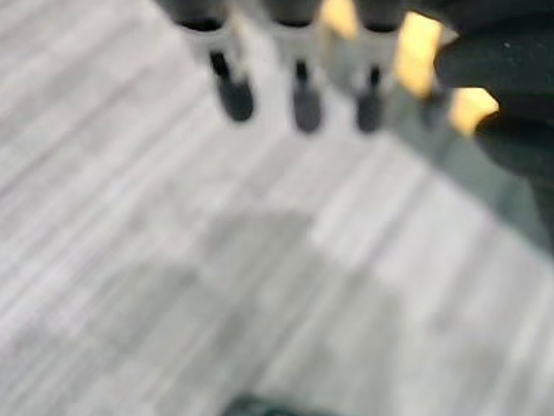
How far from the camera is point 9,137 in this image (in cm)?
52.0

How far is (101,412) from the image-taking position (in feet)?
1.495

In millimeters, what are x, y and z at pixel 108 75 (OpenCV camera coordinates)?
(-204, -162, 554)

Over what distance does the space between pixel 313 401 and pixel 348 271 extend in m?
0.153

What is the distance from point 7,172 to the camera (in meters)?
0.509

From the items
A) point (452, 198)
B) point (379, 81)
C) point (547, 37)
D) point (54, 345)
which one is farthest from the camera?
point (452, 198)

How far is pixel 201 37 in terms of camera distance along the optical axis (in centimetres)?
11.5

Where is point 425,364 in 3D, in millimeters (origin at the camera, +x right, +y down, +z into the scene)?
(181, 191, 509)

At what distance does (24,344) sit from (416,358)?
1.406ft

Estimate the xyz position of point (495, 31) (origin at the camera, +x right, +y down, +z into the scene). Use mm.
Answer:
(32, -26, 62)

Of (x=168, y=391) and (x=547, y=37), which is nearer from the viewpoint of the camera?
(x=547, y=37)

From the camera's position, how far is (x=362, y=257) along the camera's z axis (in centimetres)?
53.3

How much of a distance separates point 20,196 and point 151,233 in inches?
5.61

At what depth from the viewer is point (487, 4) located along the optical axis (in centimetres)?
6.0

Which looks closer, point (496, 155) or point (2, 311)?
point (496, 155)

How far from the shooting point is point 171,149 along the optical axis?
53.7 centimetres

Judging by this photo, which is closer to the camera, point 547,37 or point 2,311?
point 547,37

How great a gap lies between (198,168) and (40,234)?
0.182 metres

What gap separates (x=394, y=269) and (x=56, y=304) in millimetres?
384

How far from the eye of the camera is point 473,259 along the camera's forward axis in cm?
55.4

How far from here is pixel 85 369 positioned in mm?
464

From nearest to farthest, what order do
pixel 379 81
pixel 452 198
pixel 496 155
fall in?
pixel 496 155
pixel 379 81
pixel 452 198

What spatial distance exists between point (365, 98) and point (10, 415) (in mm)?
473
